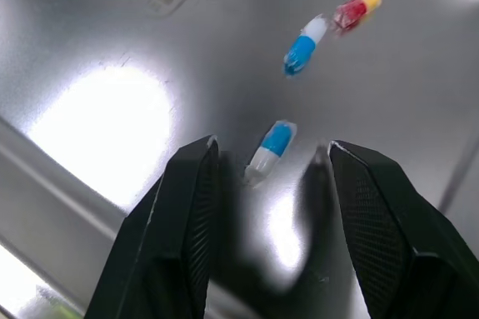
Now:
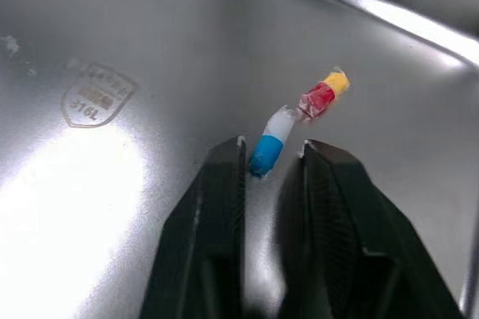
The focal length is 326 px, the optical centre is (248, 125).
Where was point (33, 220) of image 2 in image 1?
[112, 84]
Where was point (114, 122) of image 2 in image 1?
[173, 17]
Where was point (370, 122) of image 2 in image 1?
[395, 35]
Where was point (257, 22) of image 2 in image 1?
out of view
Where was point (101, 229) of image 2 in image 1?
[164, 96]
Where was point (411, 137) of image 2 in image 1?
[430, 52]
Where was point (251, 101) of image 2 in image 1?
[291, 8]
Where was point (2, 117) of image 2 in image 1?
[85, 5]
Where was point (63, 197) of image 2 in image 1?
[134, 70]
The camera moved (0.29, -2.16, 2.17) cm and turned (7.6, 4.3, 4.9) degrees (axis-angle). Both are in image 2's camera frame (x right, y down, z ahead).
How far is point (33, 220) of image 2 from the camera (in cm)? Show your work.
In image 1: (112, 84)
Lens distortion: small
Corrected for the turn = (112, 84) rotated by (-7.6, -4.3, -4.9) degrees = (82, 140)
Parallax in y = 140 - 220 = -80 px
Pixels from centre = 140 - 125 = 15 px
Depth = (focal length × move down - pixels from centre × move ahead) / parallax = (326 × (-2.16) - 15 × 2.17) / (-80) = (-704.16 - 32.55) / (-80) = -736.71 / (-80) = 9.2 cm
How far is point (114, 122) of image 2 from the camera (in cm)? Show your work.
In image 1: (173, 17)
Lens distortion: small
Corrected for the turn = (173, 17) rotated by (-7.6, -4.3, -4.9) degrees = (143, 69)
Parallax in y = 69 - 122 = -53 px
Pixels from centre = 69 - 125 = -56 px
Depth = (focal length × move down - pixels from centre × move ahead) / parallax = (326 × (-2.16) - (-56) × 2.17) / (-53) = (-704.16 - (-121.52)) / (-53) = -582.64 / (-53) = 11.0 cm
